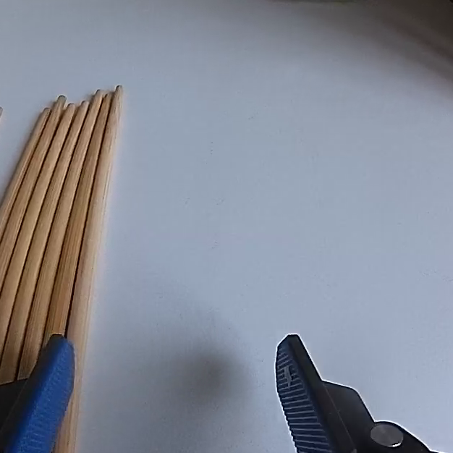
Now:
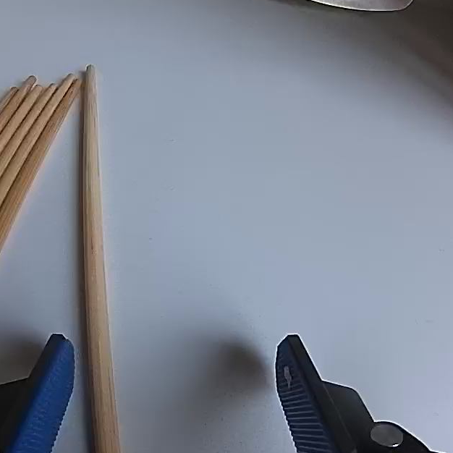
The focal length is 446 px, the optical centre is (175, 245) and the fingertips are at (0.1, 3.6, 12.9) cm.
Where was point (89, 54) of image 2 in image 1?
[107, 73]
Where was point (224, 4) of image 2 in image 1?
[216, 7]
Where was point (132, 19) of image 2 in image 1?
[138, 32]
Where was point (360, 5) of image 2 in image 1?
out of view
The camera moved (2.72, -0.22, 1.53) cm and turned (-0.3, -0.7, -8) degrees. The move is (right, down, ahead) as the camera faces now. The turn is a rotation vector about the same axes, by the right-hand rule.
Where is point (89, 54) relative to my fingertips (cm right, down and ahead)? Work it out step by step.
In image 1: (107, 73)
Lens distortion: too large to triangulate
Depth ≈ 22.6 cm
Right of the camera ≈ -4.7 cm
Down from the camera ≈ -10.5 cm
From the fingertips = (right, down, depth) − fingertips = (-4.7, -10.5, 22.6) − (0.1, 3.6, 12.9) = (-4.8, -14.1, 9.7) cm
Between the fingers? no
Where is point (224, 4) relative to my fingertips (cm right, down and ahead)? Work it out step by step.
In image 1: (216, 7)
Lens distortion: too large to triangulate
Depth ≈ 26.8 cm
Right of the camera ≈ 3.3 cm
Down from the camera ≈ -16.2 cm
From the fingertips = (right, down, depth) − fingertips = (3.3, -16.2, 26.8) − (0.1, 3.6, 12.9) = (3.2, -19.8, 13.9) cm
Between the fingers? no
